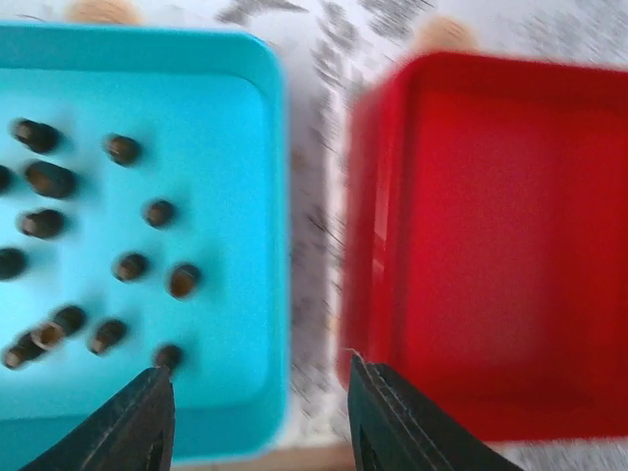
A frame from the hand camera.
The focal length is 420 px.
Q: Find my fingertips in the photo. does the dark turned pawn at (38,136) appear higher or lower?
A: Higher.
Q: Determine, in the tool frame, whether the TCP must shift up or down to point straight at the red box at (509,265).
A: Down.
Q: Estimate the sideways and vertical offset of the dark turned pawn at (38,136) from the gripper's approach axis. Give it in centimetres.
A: 11.2 cm to the left, 3.0 cm up.
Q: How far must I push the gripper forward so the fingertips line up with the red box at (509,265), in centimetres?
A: Roughly 15.7 cm.
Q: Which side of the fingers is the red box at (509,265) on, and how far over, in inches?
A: 5.7 in to the right.
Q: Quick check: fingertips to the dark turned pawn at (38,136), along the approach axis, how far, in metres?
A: Roughly 0.127 m.
